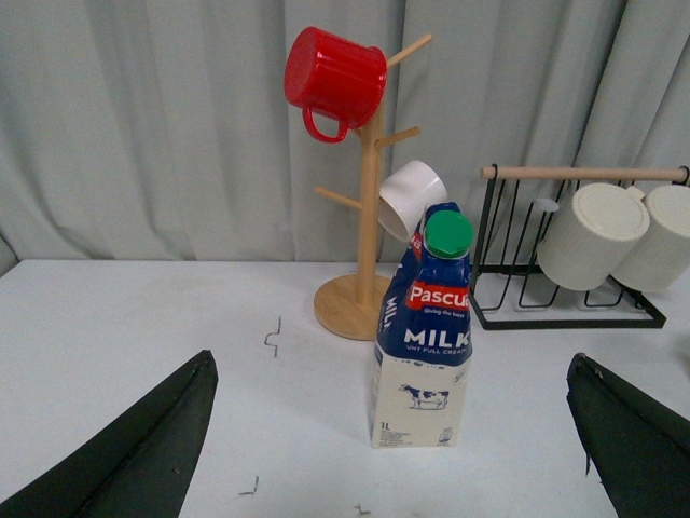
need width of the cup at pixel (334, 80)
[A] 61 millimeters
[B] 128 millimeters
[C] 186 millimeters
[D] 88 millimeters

D

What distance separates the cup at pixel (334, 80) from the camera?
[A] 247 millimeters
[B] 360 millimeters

B

